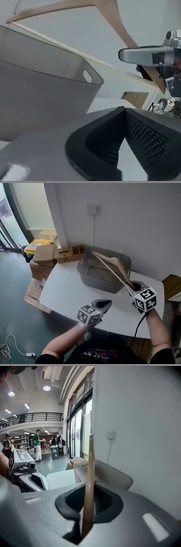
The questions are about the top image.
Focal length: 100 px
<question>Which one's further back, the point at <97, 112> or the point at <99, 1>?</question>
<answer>The point at <99, 1></answer>
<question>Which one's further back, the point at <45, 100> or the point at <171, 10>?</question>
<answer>The point at <171, 10></answer>
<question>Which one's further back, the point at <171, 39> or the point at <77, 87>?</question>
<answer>The point at <77, 87></answer>
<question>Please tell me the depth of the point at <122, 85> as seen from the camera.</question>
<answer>1067mm</answer>
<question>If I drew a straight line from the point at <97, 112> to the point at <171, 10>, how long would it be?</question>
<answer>1516mm</answer>
